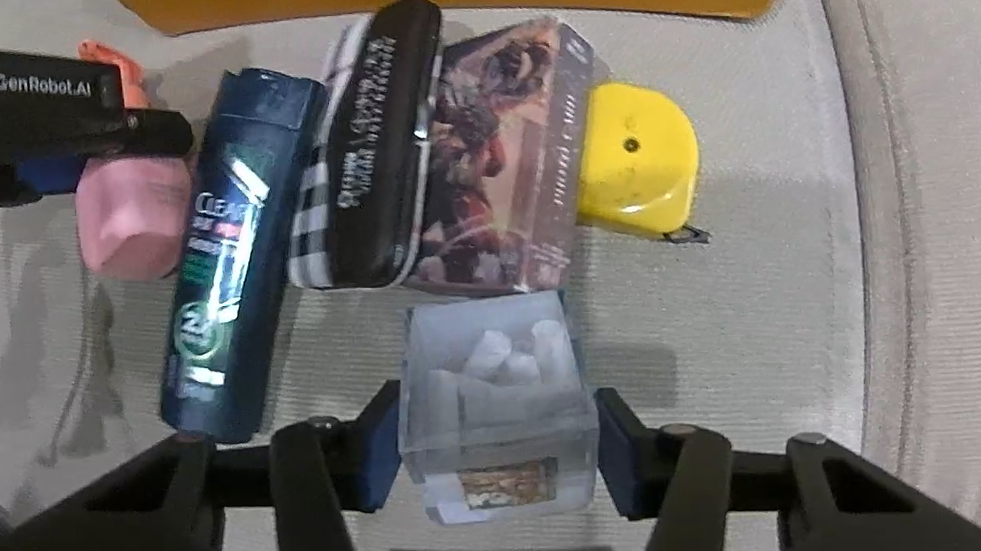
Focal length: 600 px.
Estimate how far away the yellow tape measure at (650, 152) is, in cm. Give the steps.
Physical size ≈ 4.7 cm
Opposite edges: (641, 237), (657, 91)
Apparent size = √((657 − 641)² + (237 − 91)²) = 147 px
Distance = focal length × physical size ÷ apparent size = 600 × 4.7 ÷ 147 = 19.2 cm
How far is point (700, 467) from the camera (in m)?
0.08
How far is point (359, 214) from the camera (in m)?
0.17
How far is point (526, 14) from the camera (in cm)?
22.7
